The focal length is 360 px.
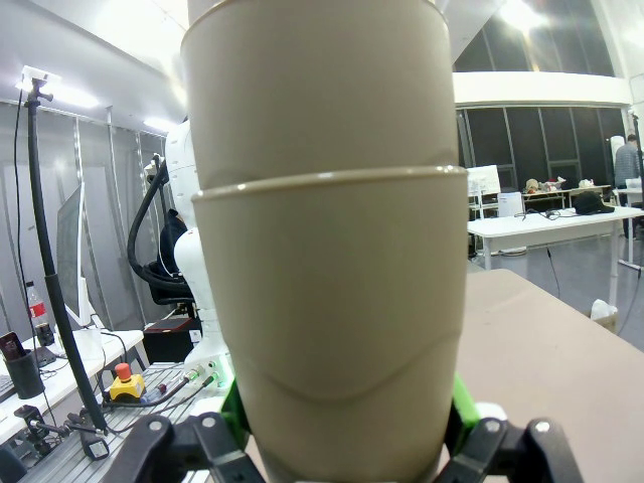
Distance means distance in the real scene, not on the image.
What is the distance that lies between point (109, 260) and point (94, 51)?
2604 millimetres

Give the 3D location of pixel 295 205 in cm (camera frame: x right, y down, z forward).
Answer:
(-0.4, -0.9, 6.3)

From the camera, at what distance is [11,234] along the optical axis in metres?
2.45

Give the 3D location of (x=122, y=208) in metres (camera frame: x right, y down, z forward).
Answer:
(-2.736, -0.628, 4.435)

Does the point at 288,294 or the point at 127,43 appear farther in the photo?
the point at 127,43

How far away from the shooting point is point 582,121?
5044 mm

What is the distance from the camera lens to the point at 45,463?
508 mm

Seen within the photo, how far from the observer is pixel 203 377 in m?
0.82

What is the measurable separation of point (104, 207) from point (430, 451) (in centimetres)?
486.0

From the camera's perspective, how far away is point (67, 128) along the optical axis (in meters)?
3.33

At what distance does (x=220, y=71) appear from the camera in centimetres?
6.4

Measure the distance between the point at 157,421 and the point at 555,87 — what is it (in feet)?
22.92

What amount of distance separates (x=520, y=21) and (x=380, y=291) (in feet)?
22.35

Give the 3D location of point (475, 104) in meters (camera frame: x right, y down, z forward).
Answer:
(2.584, -2.500, 5.258)

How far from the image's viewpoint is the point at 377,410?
0.08 meters

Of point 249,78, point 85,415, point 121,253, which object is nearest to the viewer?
point 249,78

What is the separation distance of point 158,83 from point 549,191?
6137 mm

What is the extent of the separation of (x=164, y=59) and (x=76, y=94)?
1080 mm

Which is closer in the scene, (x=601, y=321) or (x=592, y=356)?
(x=592, y=356)

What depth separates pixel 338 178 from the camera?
61mm

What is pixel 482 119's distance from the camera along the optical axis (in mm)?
5326

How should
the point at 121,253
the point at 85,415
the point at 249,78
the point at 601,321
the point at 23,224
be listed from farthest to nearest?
1. the point at 121,253
2. the point at 23,224
3. the point at 601,321
4. the point at 85,415
5. the point at 249,78

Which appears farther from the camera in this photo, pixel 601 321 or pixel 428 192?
pixel 601 321
